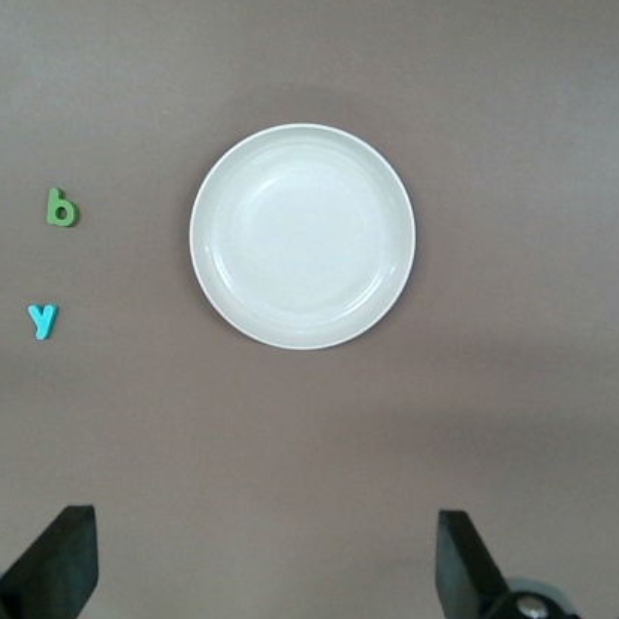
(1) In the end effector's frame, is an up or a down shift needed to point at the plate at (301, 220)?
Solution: up
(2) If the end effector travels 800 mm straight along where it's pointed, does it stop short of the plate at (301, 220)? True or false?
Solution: false
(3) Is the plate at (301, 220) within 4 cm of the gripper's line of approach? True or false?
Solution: false
